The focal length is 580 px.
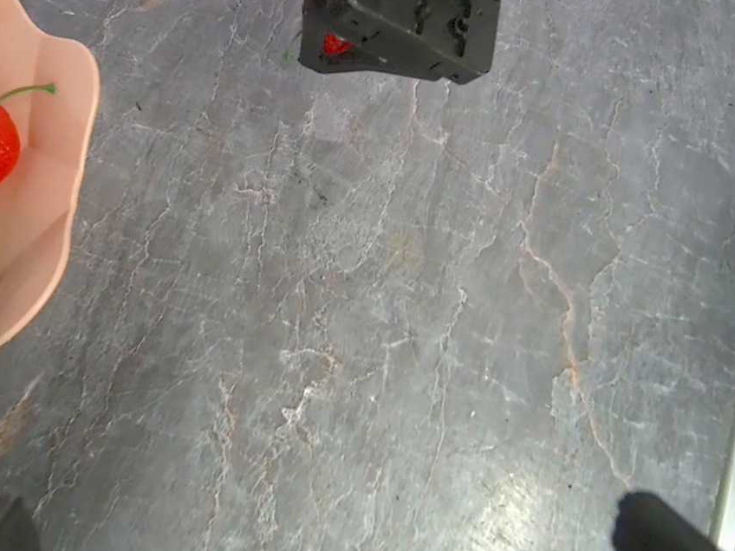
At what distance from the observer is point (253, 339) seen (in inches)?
11.24

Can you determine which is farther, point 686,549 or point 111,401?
point 111,401

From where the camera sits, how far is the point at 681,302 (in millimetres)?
358

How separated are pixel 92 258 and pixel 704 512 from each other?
321mm

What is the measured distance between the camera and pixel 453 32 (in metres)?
0.207

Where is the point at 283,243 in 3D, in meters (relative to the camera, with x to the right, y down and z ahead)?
(-0.045, -0.017, 0.306)

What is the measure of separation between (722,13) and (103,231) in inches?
18.75

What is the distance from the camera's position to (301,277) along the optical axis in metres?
0.302

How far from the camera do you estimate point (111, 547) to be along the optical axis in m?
0.243

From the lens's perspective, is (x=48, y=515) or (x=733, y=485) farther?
(x=733, y=485)

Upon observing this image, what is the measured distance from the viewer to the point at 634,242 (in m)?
0.364

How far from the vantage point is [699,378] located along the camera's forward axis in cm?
34.4

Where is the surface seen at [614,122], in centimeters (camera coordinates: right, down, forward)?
(16.0, -9.6, 39.4)

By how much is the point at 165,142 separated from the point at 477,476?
223 mm

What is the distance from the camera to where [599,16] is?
16.84 inches

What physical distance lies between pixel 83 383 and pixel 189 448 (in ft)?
0.180

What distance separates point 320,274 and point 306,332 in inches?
1.18

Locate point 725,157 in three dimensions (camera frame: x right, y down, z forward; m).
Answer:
(0.235, -0.076, 0.408)

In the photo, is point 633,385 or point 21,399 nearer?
point 21,399

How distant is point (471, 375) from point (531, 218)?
0.323 feet

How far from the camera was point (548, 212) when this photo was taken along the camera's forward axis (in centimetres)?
35.5

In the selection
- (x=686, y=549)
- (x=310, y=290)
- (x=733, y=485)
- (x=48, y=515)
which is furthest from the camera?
(x=733, y=485)

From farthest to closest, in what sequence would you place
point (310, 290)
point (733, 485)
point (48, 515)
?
point (733, 485) > point (310, 290) > point (48, 515)
